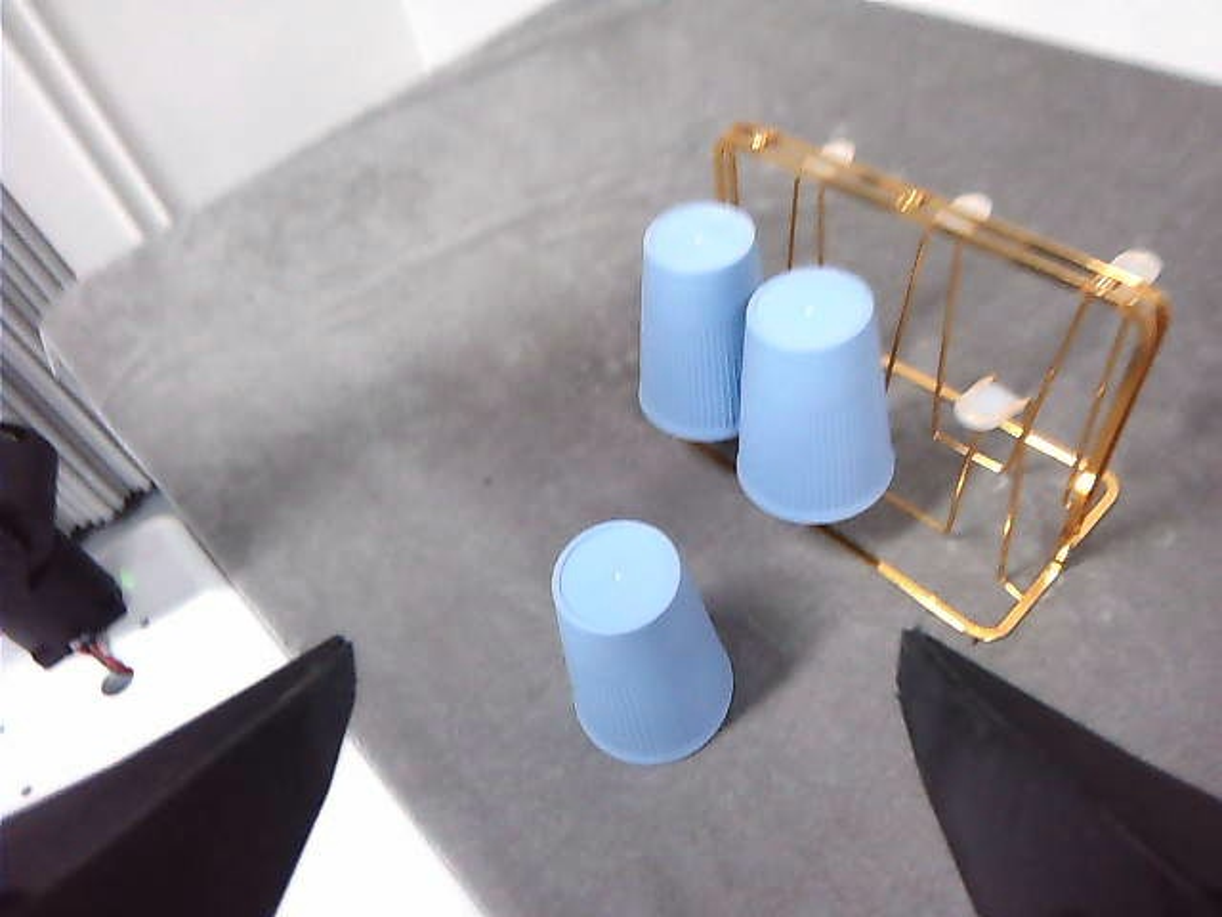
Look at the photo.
A grasp on the pale blue ribbed plastic cup at column 652, row 679 requires a jaw opening of about 0.07 meters.
